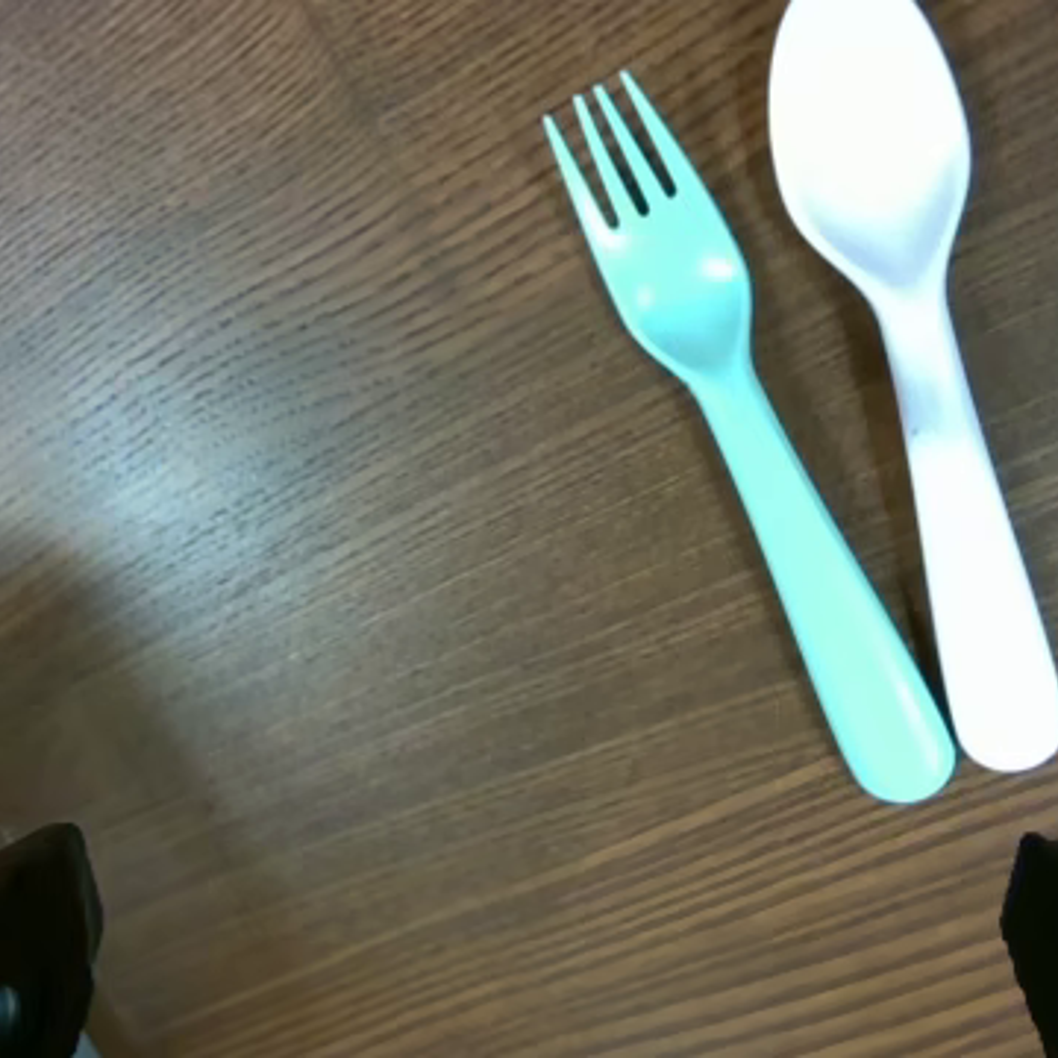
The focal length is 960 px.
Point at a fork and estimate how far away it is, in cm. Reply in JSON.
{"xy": [665, 251], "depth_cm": 18.0}
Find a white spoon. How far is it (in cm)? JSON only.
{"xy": [868, 133], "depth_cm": 16.6}
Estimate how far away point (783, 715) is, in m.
0.213
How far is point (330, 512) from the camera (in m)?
0.215
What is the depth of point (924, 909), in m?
0.222
